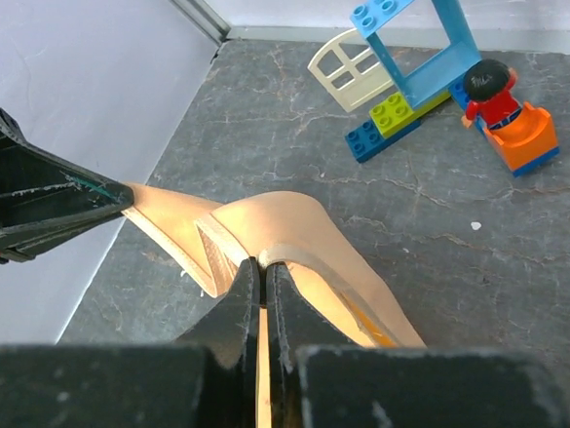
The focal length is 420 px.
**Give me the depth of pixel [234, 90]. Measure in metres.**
Approximately 0.582 m.

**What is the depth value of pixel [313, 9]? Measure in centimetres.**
It's about 50.0 cm away.

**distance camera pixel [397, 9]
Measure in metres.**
About 0.286 m.

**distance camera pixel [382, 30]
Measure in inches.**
About 18.0 in.

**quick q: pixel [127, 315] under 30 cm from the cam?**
No.

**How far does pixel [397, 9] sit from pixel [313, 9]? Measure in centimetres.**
I'd say 24.1 cm.

